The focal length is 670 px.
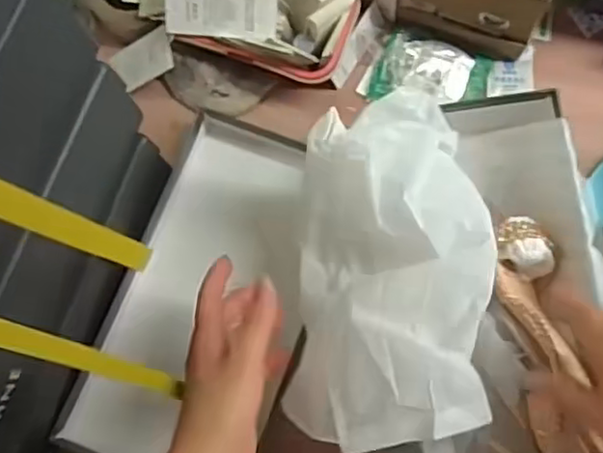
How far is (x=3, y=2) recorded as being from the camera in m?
0.34

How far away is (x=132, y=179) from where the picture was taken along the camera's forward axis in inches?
21.26

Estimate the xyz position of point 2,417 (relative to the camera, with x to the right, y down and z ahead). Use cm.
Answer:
(-20.7, 13.2, 48.4)

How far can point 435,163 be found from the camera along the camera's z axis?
44.7 centimetres

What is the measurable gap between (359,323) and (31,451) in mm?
283

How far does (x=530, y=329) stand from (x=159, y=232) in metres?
0.33

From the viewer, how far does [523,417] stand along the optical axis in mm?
494

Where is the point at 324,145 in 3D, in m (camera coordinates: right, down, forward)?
(0.018, -0.058, 0.472)

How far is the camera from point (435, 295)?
1.438 feet

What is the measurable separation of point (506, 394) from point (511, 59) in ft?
1.01

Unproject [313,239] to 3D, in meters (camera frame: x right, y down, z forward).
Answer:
(0.010, 0.009, 0.514)

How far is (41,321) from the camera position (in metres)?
0.49

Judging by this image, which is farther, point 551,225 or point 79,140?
point 551,225

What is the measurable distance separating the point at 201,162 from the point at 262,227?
9.0 cm

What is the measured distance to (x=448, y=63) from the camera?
1.992 ft

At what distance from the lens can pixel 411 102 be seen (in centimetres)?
49.7

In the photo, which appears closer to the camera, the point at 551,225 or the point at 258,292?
the point at 258,292

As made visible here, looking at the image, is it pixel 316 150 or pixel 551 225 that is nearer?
pixel 316 150

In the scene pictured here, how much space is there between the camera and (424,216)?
442 millimetres

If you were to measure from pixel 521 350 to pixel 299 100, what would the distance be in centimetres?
29.7

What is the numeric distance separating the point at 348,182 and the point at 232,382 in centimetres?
15.6
